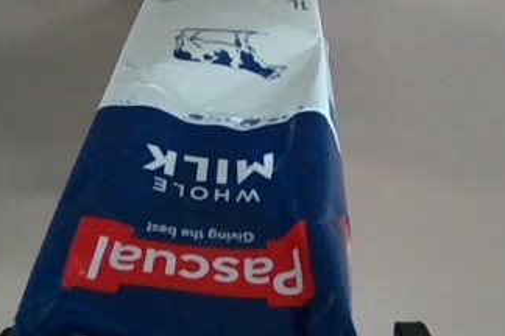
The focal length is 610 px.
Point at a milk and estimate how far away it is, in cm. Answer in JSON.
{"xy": [208, 204], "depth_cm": 14.7}
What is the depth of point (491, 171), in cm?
32.6
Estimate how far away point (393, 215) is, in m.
0.340
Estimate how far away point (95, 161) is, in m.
0.159
